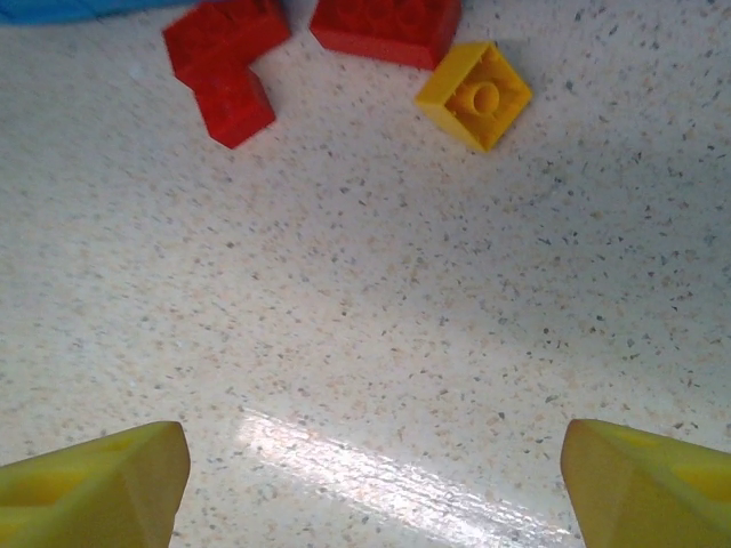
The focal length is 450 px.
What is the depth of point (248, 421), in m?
0.23
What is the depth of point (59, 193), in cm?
29.2
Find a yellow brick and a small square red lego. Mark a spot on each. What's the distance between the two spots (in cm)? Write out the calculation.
Yellow brick: pixel (473, 96), depth ~ 18.1 cm
Small square red lego: pixel (232, 99), depth ~ 22.7 cm
Offset across the image ~ 11.3 cm
Depth offset = 22.7 - 18.1 = 4.6 cm
Straight-line distance = sqrt(offset across the image**2 + depth offset**2) = sqrt(11.3**2 + 4.6**2) = 12.2 cm
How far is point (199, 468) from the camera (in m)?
0.24
